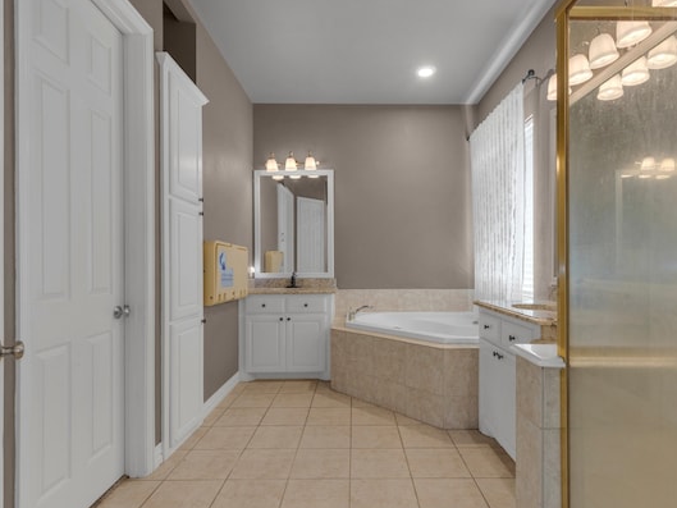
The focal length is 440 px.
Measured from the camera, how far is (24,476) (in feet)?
4.89

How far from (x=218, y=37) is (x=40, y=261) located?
2.41 meters

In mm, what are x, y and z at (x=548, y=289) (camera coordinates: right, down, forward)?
(1403, 240, 2868)

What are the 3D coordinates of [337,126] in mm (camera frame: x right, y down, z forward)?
(-7, -1321, 4564)

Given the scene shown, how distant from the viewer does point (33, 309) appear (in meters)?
1.58

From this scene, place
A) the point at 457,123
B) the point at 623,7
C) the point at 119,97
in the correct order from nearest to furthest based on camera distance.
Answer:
the point at 623,7 < the point at 119,97 < the point at 457,123

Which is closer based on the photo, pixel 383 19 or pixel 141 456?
pixel 141 456

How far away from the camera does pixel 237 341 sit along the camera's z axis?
401cm

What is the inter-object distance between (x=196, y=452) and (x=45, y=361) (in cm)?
119

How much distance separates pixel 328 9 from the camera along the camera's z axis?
295 centimetres

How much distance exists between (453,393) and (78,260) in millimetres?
2240

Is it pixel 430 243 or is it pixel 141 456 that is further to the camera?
pixel 430 243

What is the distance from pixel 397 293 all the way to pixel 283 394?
1.57 meters

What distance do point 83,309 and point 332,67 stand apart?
2816mm

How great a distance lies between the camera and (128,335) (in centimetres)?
223

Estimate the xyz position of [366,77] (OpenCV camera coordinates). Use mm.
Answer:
(257, -1580, 3950)

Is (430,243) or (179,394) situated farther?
(430,243)

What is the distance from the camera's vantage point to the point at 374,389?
3.33 m

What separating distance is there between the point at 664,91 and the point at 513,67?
2928mm

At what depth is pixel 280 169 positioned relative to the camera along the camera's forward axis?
4.55 metres

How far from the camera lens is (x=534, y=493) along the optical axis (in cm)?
136

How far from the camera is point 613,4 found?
108 centimetres

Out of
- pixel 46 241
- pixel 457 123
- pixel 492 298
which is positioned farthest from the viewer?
pixel 457 123
